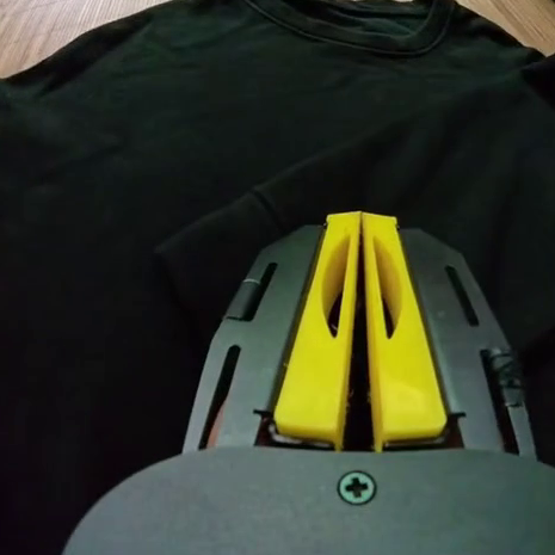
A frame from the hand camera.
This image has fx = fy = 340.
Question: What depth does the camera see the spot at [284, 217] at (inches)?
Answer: Roughly 9.6in

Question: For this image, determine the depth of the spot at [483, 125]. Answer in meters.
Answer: Roughly 0.289m

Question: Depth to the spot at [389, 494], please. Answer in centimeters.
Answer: Roughly 4.8cm

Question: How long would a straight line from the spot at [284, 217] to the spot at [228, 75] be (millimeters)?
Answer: Roughly 156mm

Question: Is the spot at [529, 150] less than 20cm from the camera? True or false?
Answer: False

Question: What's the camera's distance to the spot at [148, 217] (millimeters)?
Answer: Roughly 235mm

